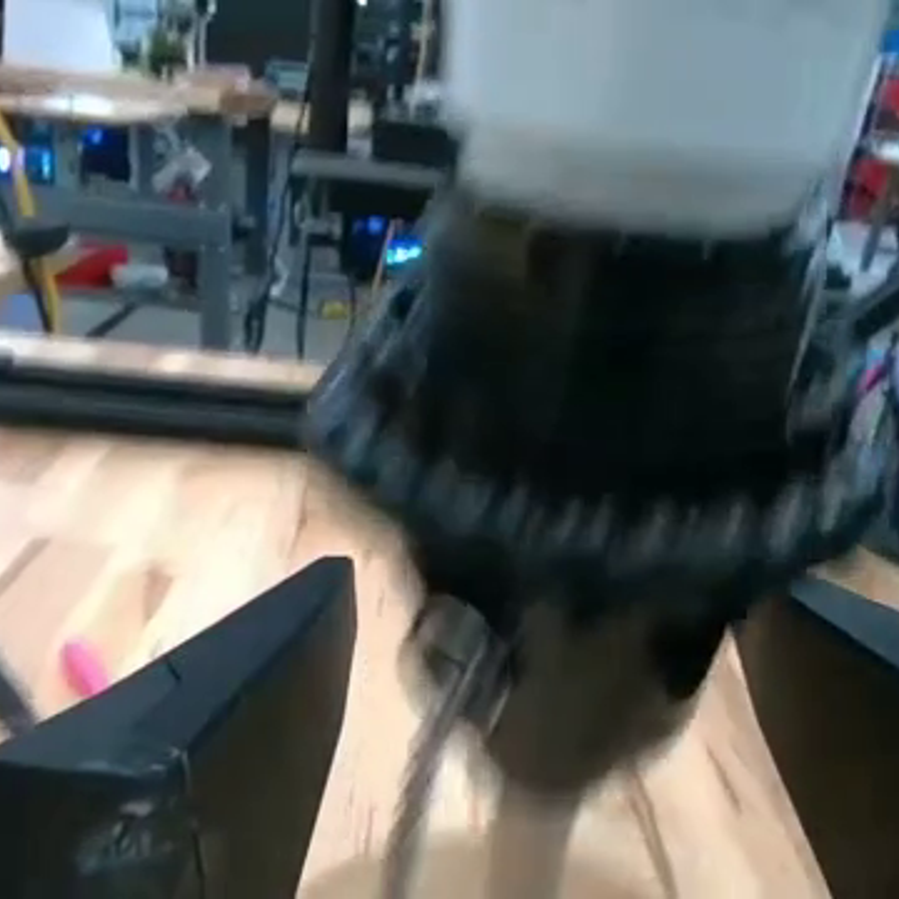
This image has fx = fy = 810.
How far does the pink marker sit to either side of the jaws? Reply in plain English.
My estimate is 6.7 inches left.
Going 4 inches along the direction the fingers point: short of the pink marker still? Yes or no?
yes
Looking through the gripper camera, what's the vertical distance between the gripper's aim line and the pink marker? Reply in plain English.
5.3 inches down in the tool frame.
